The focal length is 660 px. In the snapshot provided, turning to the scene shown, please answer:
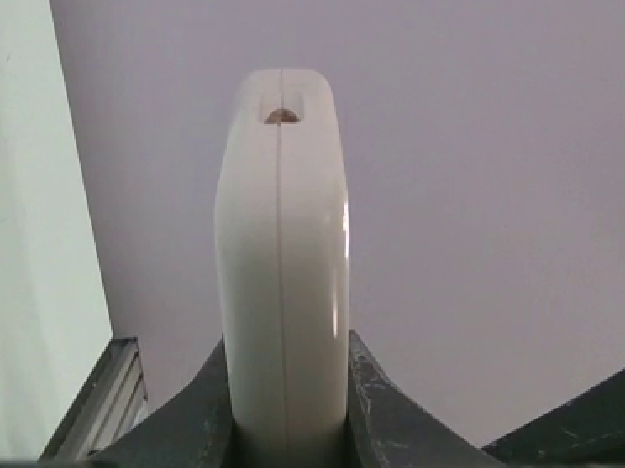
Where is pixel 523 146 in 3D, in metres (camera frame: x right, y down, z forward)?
(0.235, -0.097, 0.735)

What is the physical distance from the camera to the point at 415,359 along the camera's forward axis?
0.80 meters

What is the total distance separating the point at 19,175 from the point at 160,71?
24.4 cm

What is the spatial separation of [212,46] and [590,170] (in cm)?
44.3

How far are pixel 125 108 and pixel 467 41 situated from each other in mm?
376

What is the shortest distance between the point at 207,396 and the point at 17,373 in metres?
0.41

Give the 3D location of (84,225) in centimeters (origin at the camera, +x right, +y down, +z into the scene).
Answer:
(-23.0, -0.8, 65.8)

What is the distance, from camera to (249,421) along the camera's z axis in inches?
3.59

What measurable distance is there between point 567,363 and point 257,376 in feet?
2.63

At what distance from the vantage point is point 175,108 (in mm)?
712

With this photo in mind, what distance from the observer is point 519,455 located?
18.0cm

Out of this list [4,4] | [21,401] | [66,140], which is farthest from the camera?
[66,140]

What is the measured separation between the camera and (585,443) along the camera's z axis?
176 millimetres

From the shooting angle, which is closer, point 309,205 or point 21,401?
point 309,205

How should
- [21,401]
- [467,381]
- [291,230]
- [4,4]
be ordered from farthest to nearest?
[467,381]
[4,4]
[21,401]
[291,230]

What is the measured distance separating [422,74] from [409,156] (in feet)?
0.29

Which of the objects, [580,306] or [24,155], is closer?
[24,155]

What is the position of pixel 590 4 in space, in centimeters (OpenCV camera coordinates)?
(29.5, -24.5, 70.0)

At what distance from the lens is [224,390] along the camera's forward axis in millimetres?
105

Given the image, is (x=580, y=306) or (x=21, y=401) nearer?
(x=21, y=401)

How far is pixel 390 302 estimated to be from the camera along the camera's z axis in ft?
2.54

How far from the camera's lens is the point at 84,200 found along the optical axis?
66.8cm

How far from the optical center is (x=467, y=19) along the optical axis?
0.70m
